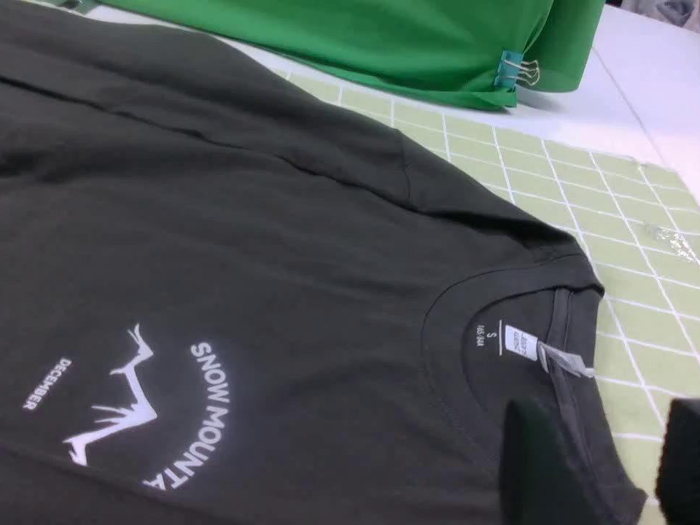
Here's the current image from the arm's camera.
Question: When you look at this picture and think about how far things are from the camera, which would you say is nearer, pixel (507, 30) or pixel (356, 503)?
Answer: Pixel (356, 503)

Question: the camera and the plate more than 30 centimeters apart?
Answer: Not in the image

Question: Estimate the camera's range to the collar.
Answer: 40.8 centimeters

